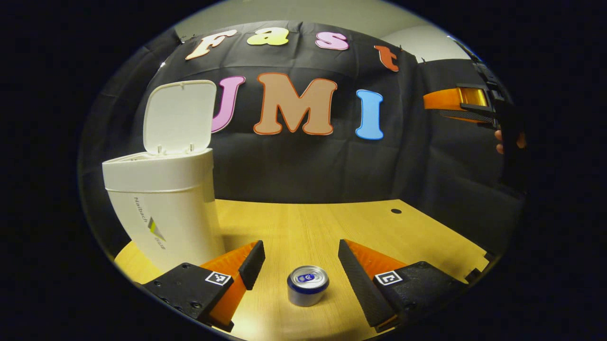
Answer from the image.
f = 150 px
Query: Any idea how far the wooden desk at [379, 237] is from the surface at [408, 109], in millimetres?
Result: 679 millimeters
Query: camera-to-surface at [252, 185] minus camera-to-wooden desk at [379, 237], in millimetres?
Result: 239 millimeters
Query: I'd like the distance from the camera to the surface at [408, 109]. Answer in millimetres.
Result: 555 millimeters
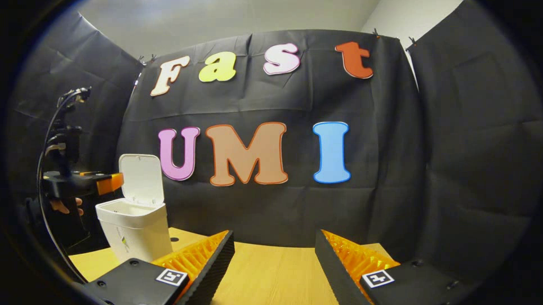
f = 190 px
Query: Any idea how far the lid at [141, 177] is from the wooden table at [268, 284], in millimetres?
Result: 584 millimeters
Query: I'd like the distance from the camera to the wooden table at [268, 284]. Answer in millimetres.
Result: 453 millimeters
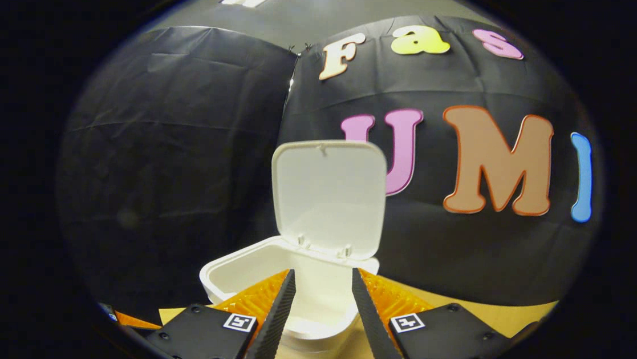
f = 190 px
Query: Any idea how far the raised lid at [328, 196] is from the surface at [282, 71], in millimetres?
Result: 1097 millimeters
Query: I'd like the distance from the camera to the raised lid at [328, 196]. Answer in millimetres.
Result: 260 millimeters
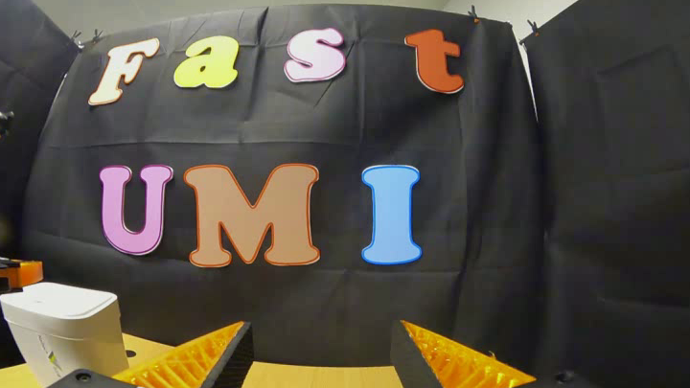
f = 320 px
Query: Any idea how far the surface at [378, 320] is from the surface at [296, 70], in millimetres?
Result: 880 millimeters
Query: I'd like the distance from the camera to the surface at [362, 70]. Answer in millimetres.
Result: 936 millimeters
